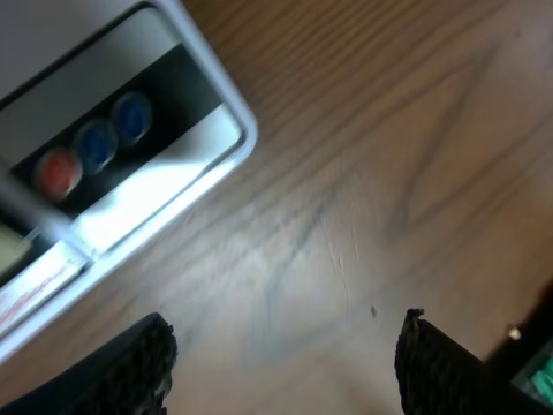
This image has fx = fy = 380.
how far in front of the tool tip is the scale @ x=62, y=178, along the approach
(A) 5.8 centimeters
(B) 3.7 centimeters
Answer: (B)
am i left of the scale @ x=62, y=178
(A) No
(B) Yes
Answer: (A)
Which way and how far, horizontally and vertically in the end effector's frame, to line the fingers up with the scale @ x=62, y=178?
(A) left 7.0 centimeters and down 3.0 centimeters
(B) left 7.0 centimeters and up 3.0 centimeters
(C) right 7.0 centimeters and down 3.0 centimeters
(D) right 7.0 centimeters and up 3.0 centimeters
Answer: (B)
